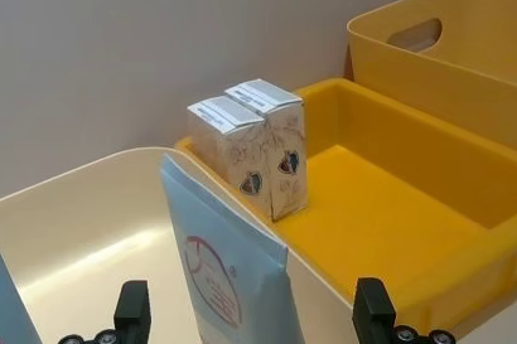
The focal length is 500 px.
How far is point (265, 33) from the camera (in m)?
0.425
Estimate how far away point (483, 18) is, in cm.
51.7
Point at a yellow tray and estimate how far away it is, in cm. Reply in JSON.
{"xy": [423, 206], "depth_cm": 41.0}
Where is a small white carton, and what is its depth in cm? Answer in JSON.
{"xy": [269, 101], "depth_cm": 37.3}
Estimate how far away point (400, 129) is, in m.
0.413
